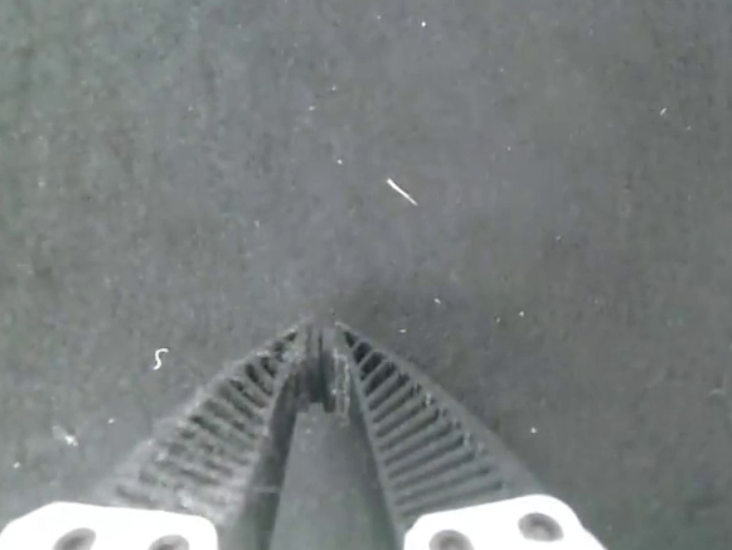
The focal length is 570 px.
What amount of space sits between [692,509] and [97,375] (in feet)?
0.478

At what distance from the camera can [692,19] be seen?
0.485ft

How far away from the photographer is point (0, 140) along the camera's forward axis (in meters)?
0.140

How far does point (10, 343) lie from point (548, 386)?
12.9 cm

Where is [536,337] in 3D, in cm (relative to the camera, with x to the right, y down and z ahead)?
(4.2, 1.5, 14.1)

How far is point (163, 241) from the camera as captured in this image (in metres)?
0.140

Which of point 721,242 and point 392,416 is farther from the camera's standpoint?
point 721,242

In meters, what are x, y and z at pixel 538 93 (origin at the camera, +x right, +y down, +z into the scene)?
(0.044, -0.046, 0.145)

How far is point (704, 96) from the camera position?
0.481 ft

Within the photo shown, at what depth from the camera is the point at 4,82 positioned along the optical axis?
0.463 feet

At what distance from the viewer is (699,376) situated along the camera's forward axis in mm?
141

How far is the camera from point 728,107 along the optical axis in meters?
0.146

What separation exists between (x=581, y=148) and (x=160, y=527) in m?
0.125

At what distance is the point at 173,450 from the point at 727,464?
12.9cm

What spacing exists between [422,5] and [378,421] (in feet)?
0.349

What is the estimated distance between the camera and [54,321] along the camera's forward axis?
0.138 m

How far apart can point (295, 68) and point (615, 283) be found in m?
0.096

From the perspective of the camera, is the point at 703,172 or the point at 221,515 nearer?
the point at 221,515

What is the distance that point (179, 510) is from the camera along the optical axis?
0.254ft

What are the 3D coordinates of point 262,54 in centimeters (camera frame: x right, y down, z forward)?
(-2.6, -5.6, 14.4)

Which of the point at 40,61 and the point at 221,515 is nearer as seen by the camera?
the point at 221,515
